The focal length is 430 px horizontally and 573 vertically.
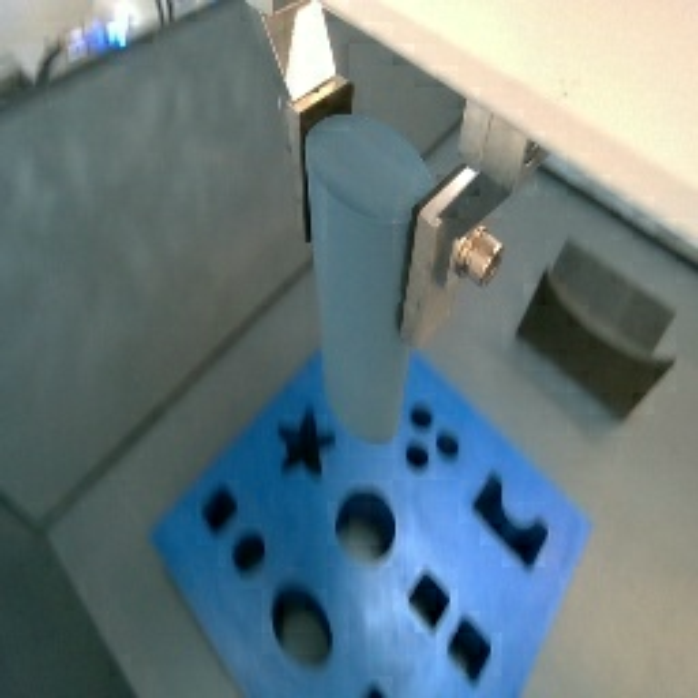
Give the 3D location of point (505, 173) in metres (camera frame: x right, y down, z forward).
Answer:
(0.037, -0.030, 0.096)

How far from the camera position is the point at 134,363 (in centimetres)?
37.7

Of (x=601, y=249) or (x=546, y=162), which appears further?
(x=546, y=162)

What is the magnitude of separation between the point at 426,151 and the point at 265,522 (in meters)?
0.442

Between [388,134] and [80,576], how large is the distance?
1.128ft

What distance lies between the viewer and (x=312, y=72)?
5.02 inches

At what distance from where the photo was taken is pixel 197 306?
0.408 metres

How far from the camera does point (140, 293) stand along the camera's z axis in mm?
377

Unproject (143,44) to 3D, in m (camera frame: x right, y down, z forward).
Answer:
(-0.173, -0.202, 0.370)

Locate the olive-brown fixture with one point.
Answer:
(601, 325)

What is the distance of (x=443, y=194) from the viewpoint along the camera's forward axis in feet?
0.350

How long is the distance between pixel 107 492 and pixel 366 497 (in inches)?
8.60

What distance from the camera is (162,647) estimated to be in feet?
1.008

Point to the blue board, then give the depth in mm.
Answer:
(214, 505), 320 mm

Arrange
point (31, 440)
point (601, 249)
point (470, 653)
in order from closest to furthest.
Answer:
point (470, 653) → point (31, 440) → point (601, 249)

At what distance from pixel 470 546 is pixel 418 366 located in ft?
0.391

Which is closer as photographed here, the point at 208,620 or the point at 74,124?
the point at 208,620

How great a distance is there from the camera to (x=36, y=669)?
24.0 cm

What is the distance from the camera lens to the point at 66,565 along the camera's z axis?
0.329 metres
